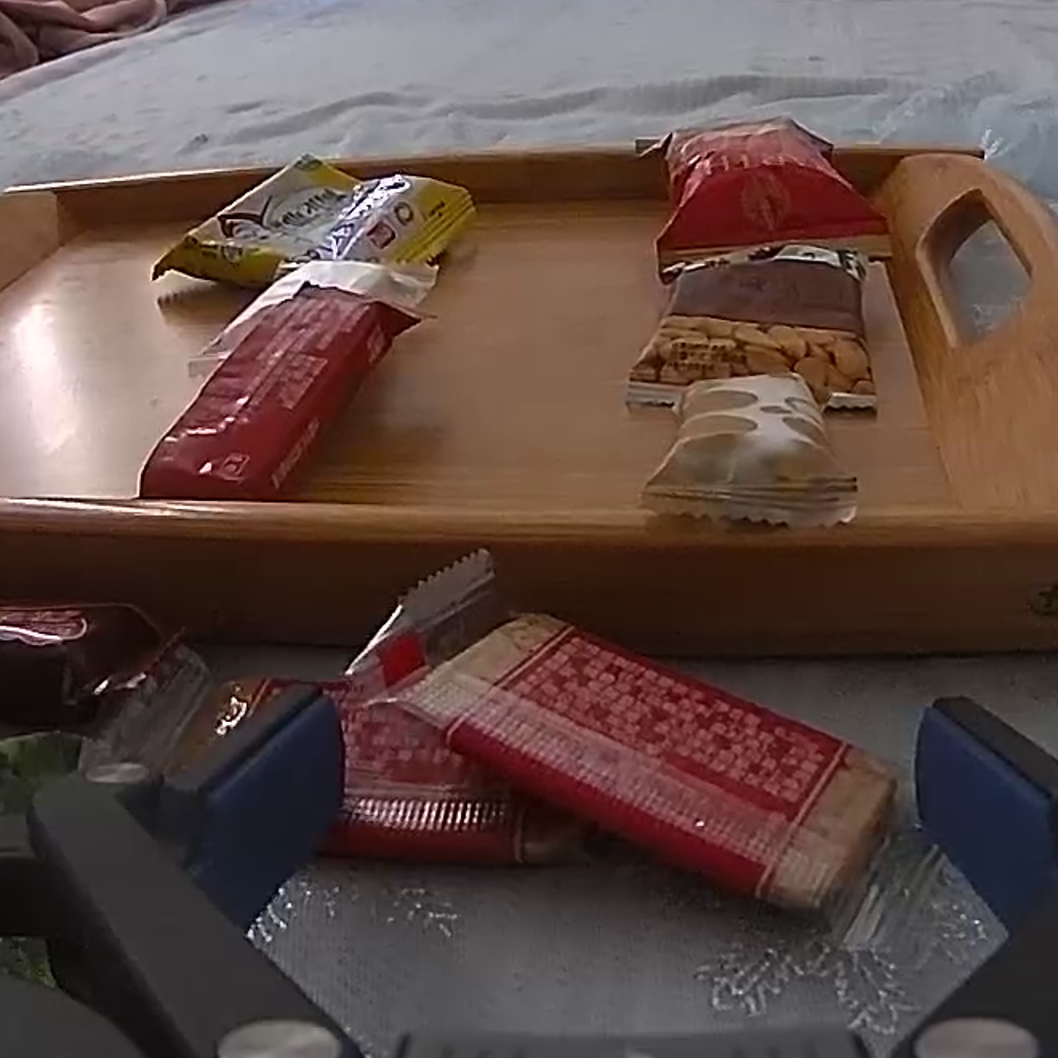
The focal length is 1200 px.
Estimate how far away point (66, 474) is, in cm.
25.5
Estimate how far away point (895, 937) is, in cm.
13.8
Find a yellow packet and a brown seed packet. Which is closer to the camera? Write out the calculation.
Yellow packet: at (304, 213), depth ≈ 37.0 cm
Brown seed packet: at (785, 308), depth ≈ 27.9 cm
Comparison: 27.9 < 37.0
Closer to the camera: brown seed packet
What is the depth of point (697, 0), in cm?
105.5
